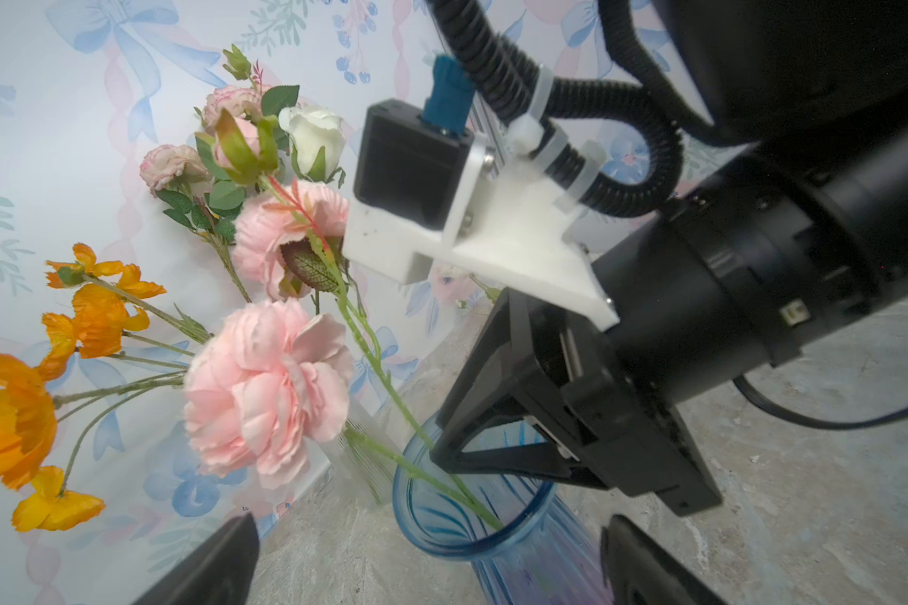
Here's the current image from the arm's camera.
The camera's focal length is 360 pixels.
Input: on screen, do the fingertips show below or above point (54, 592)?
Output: above
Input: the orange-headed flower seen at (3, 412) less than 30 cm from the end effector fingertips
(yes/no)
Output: yes
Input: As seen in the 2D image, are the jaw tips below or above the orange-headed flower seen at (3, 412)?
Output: below
